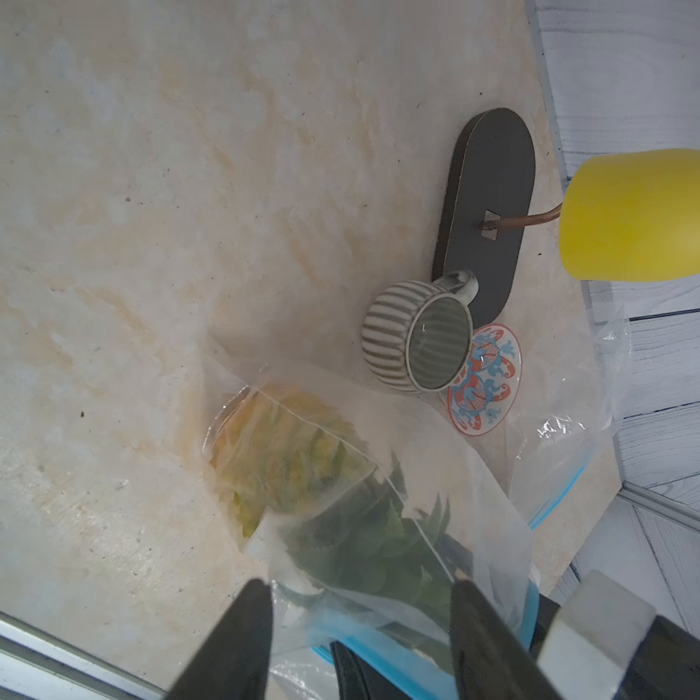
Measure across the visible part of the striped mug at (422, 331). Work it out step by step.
Actual span ≈ 10.8 cm
Edges: (361, 331), (472, 331)
Span in pixels = 472 − 361 = 111 px
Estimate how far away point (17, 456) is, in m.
0.27
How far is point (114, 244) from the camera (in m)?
0.27
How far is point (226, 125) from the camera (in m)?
0.29
